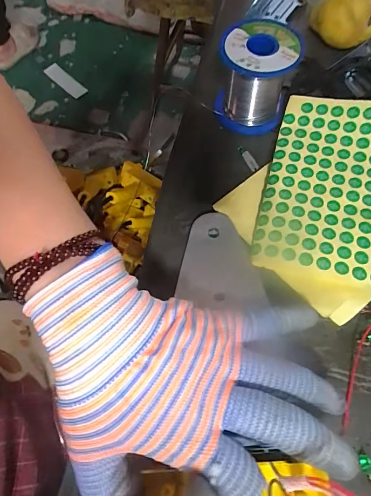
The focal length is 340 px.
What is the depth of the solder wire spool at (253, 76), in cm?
29.6
